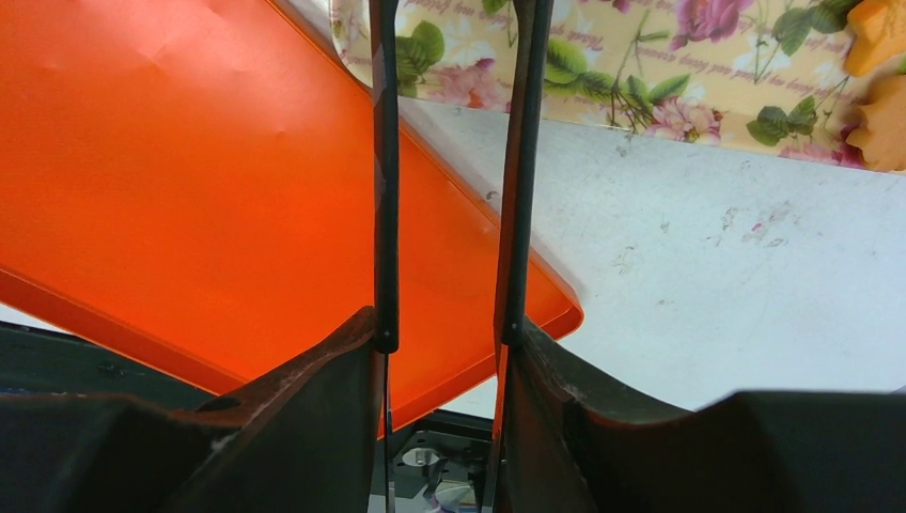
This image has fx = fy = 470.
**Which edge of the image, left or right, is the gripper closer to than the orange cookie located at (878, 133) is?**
left

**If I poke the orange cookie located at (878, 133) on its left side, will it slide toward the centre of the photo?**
no

